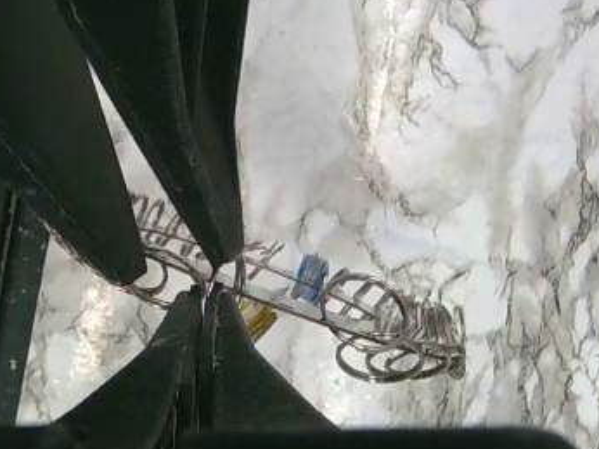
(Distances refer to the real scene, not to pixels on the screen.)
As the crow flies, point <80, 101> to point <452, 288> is 30.8 centimetres.
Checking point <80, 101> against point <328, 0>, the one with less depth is point <80, 101>.
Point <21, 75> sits 11.5 centimetres from the camera.
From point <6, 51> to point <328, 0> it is 30.7 centimetres.
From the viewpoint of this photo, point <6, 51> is 11.1 centimetres away.
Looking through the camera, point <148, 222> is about 39.1 centimetres away.
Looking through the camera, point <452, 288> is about 40.7 centimetres away.
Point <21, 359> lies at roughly 40.6 centimetres from the camera.
